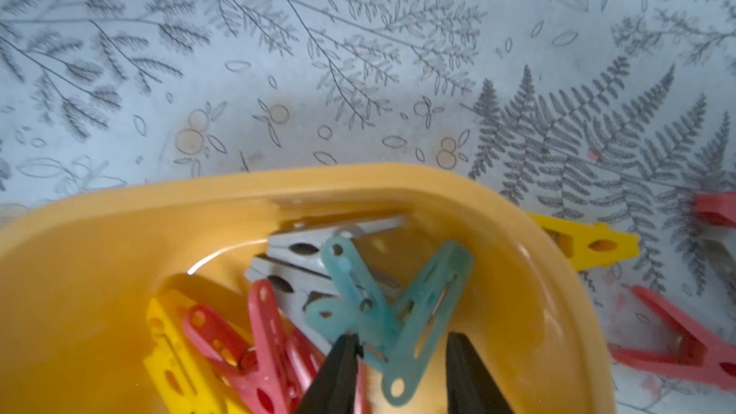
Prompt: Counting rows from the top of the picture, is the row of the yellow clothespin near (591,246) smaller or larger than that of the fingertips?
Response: smaller

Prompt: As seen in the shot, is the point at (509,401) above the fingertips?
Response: no

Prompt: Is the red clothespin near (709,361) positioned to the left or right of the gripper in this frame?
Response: right

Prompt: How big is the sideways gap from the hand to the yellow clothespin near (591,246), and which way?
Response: 7.8 cm right

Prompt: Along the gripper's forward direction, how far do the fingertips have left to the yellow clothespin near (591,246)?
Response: roughly 3.9 cm

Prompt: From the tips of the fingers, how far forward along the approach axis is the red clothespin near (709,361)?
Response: roughly 1.4 cm

